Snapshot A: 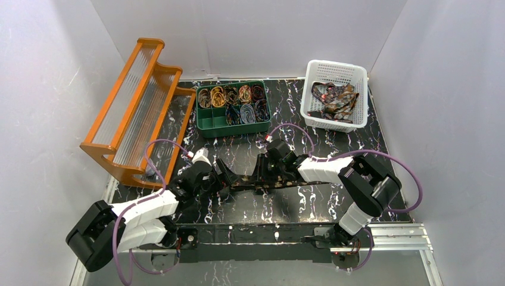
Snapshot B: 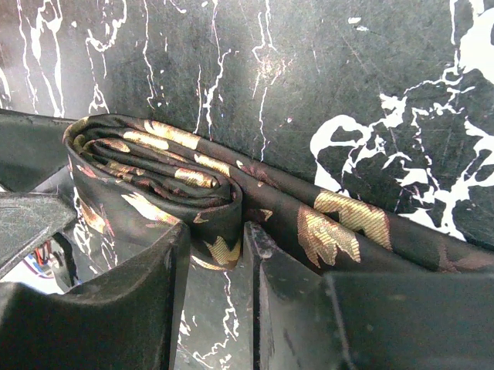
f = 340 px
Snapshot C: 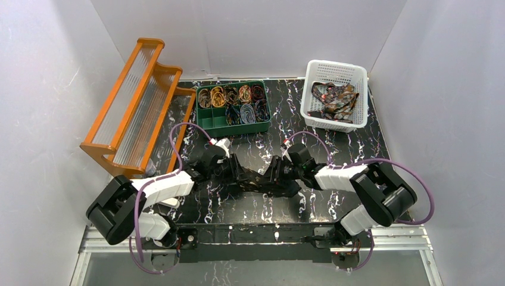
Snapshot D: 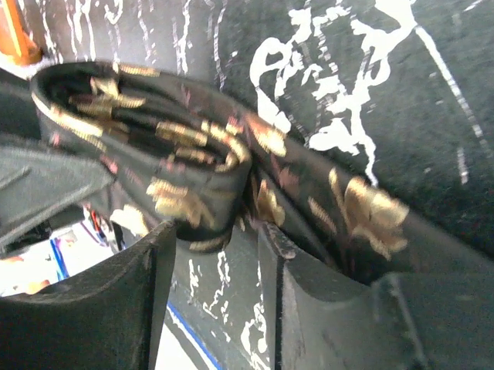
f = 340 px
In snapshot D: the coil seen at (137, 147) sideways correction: left 0.03 m
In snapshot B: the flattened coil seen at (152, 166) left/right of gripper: left
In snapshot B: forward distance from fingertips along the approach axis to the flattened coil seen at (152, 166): 0.02 m
